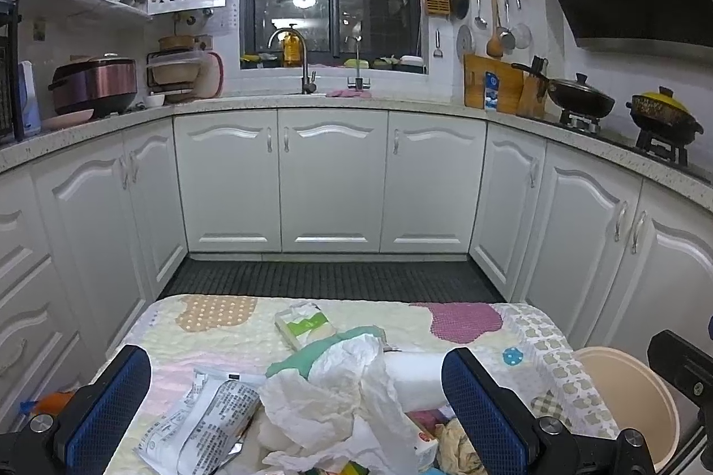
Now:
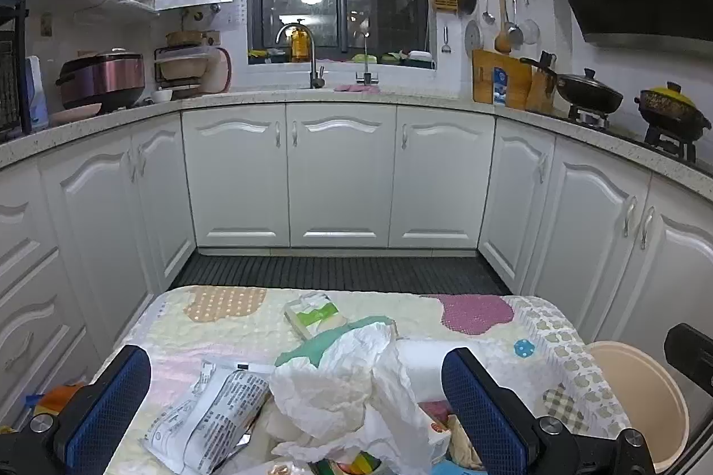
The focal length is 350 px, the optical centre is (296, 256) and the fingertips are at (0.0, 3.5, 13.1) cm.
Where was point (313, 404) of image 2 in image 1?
[303, 414]
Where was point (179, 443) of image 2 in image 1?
[172, 452]
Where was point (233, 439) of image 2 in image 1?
[226, 448]
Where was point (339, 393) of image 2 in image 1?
[329, 405]
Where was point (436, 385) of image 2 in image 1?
[429, 391]
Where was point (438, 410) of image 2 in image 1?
[427, 418]
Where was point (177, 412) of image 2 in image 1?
[170, 422]
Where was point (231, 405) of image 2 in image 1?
[223, 415]
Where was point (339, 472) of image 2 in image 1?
out of view
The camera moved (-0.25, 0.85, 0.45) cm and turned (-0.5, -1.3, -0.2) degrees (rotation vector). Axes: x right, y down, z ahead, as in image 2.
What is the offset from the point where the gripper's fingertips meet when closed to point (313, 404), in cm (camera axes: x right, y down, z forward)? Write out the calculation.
In image 1: (303, 414)
Lens distortion: small
Without the rotation = (303, 414) rotated by (0.5, 1.3, 0.2) degrees = (310, 410)
Parallax in y = 410 - 404 = 6 px, too small to triangulate
Depth ≈ 24.1 cm
Right of the camera ≈ 1.3 cm
Down from the camera ≈ 10.9 cm
Offset = (right, down, depth) - fingertips = (1.3, 10.9, 24.1) - (0.0, 3.5, 13.1) = (1.3, 7.4, 11.0) cm
Between the fingers? no
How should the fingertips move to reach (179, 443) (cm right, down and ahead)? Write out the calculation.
In image 1: (172, 452)
Lens distortion: too large to triangulate
Depth ≈ 24.3 cm
Right of the camera ≈ -9.5 cm
Down from the camera ≈ 15.2 cm
Offset = (right, down, depth) - fingertips = (-9.5, 15.2, 24.3) - (0.0, 3.5, 13.1) = (-9.5, 11.7, 11.2) cm
Between the fingers? no
